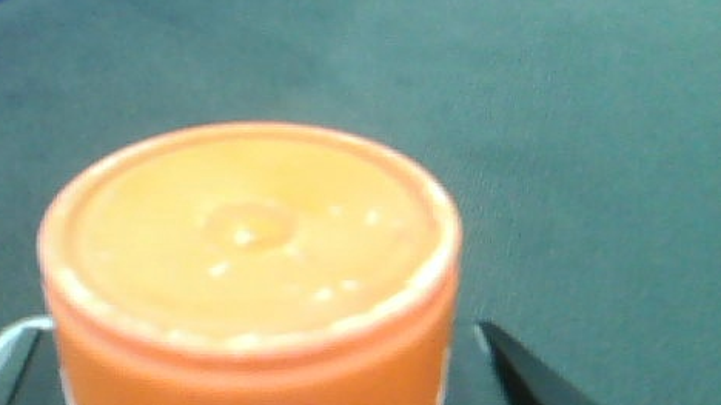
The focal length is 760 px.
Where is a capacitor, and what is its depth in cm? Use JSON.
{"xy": [251, 334], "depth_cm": 6.4}
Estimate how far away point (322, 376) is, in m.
0.064
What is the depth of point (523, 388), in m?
0.087
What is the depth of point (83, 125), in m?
0.446
